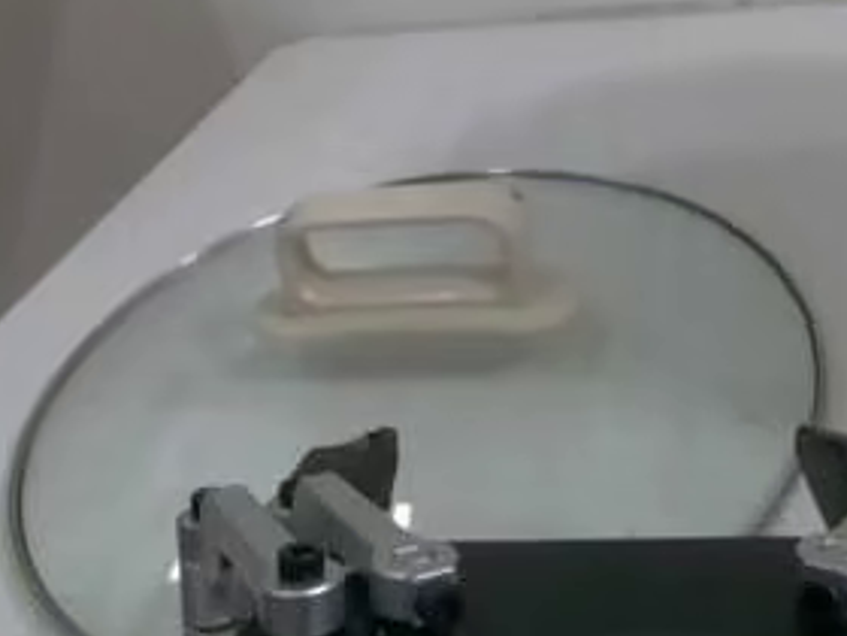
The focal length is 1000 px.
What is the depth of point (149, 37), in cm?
73.7
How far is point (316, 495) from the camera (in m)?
0.179
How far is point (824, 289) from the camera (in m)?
0.382
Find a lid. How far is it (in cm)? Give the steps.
Pixel: (533, 316)
Opposite edges: (9, 498), (801, 296)
Apparent span = sqrt((801 - 9)^2 + (498 - 296)^2) = 817 px
Actual span ≈ 28.5 cm
Distance from the camera = focal length * actual span / apparent span = 1000 * 28.5 / 817 = 34.9 cm
